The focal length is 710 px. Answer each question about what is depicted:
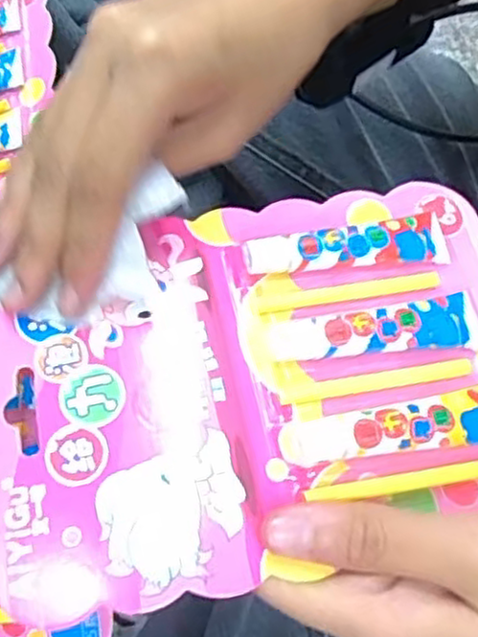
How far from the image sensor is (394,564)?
0.208 m

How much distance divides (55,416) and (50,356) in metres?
0.021

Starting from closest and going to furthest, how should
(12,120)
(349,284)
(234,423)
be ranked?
(234,423), (349,284), (12,120)

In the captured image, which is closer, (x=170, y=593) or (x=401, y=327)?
(x=170, y=593)

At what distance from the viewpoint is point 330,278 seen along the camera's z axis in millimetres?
254

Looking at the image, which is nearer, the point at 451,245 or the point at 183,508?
the point at 183,508

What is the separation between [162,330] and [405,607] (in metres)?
0.110

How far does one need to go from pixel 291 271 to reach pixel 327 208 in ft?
0.115

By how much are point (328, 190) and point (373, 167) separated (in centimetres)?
3.0

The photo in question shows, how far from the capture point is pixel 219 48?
0.218m

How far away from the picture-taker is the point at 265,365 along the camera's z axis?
0.236 metres

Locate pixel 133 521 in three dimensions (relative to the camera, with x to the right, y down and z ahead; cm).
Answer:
(-3.2, 6.1, 21.7)

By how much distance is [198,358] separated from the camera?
0.788 feet

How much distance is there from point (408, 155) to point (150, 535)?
0.297 m

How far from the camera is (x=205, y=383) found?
237mm

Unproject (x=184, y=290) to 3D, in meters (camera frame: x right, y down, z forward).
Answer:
(-0.020, -0.010, 0.250)

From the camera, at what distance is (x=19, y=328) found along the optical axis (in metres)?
0.237

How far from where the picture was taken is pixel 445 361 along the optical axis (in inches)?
9.85

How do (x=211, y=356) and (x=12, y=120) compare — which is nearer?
(x=211, y=356)

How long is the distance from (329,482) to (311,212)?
0.101 metres

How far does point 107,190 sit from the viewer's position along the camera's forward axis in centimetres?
21.8

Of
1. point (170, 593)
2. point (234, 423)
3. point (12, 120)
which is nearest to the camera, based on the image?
point (170, 593)

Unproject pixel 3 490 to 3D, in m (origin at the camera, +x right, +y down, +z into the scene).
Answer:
(-0.072, 0.053, 0.216)
